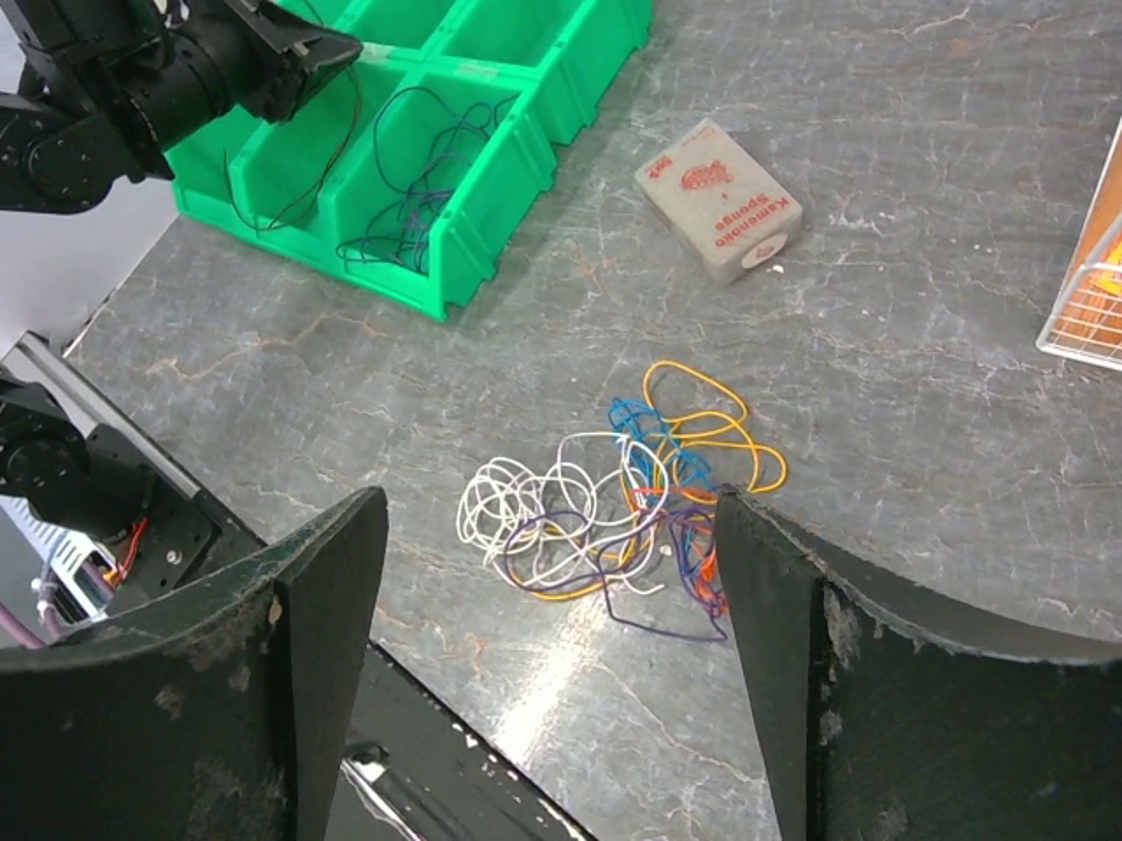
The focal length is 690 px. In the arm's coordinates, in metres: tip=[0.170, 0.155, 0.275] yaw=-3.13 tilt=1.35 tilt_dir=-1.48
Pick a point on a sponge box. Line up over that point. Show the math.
Sponge box: pixel (730, 211)
Where the gripper would land: (715, 652)
Gap right in the picture ≈ 0.045 m
Gap up in the picture ≈ 0.273 m
Picture right, in the arm's axes = (cos(yaw), sin(yaw)) = (cos(-3.13), sin(-3.13)) = (-1.000, -0.012)
Picture up, in the arm's axes = (-sin(yaw), cos(yaw)) = (0.012, -1.000)
Move = gap right * picture right + gap up * picture up = 0.045 * (-1.000, -0.012) + 0.273 * (0.012, -1.000) = (-0.042, -0.274) m
Goal = tip + move = (0.170, 0.155) + (-0.042, -0.274) = (0.128, -0.119) m
Length of the move = sqrt((-0.042)^2 + (-0.274)^2) = 0.277 m
Lined up before the move (within 0.02 m)? 0.277 >= 0.02, so no
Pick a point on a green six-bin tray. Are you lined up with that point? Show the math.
Green six-bin tray: pixel (523, 69)
Where the gripper would land: (715, 652)
Gap right in the picture ≈ -0.082 m
Gap up in the picture ≈ 0.404 m
Picture right, in the arm's axes = (cos(yaw), sin(yaw)) = (cos(-3.13), sin(-3.13)) = (-1.000, -0.012)
Picture up, in the arm's axes = (-sin(yaw), cos(yaw)) = (0.012, -1.000)
Move = gap right * picture right + gap up * picture up = -0.082 * (-1.000, -0.012) + 0.404 * (0.012, -1.000) = (0.087, -0.403) m
Goal = tip + move = (0.170, 0.155) + (0.087, -0.403) = (0.257, -0.248) m
Length of the move = sqrt(0.087^2 + (-0.403)^2) = 0.412 m
Lined up (within 0.02 m)? 0.412 >= 0.02, so no
